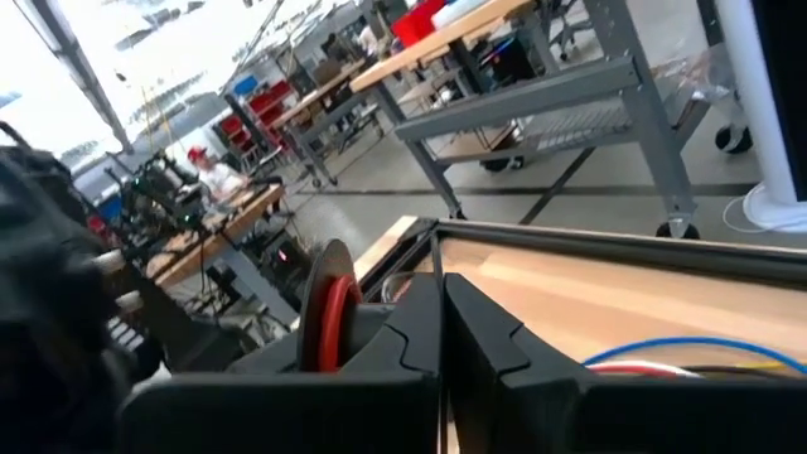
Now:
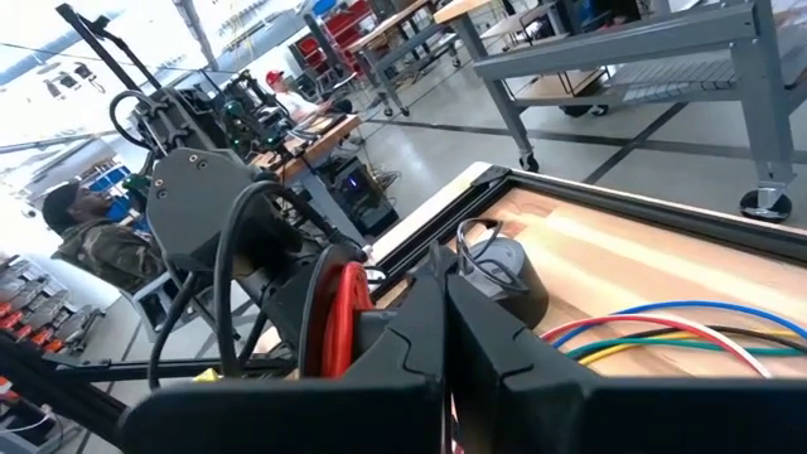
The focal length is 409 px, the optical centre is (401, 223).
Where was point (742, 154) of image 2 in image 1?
[648, 192]
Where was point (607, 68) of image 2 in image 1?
[517, 123]
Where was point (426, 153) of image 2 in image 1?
[358, 219]
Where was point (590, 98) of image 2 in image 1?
[507, 151]
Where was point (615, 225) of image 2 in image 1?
[555, 264]
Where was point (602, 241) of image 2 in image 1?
[544, 283]
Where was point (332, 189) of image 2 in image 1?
[259, 265]
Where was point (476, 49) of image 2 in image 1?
[394, 114]
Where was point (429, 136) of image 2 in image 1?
[359, 203]
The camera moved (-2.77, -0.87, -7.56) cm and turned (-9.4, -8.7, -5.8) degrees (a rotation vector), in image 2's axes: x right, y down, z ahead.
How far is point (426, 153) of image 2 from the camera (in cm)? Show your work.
Match in image 1: (358, 219)
Lens distortion: small
Without the rotation = (358, 219) rotated by (9.4, 8.7, 5.8) degrees = (424, 150)
Shift in y = 150 - 153 = -3 px, too small to triangulate
Estimated depth ~ 358.9 cm
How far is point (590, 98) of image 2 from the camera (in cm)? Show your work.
Match in image 1: (507, 151)
Lens distortion: small
Without the rotation = (507, 151) rotated by (9.4, 8.7, 5.8) degrees = (594, 89)
Shift in y = 89 - 98 = -9 px, too small to triangulate
Estimated depth ~ 160.5 cm
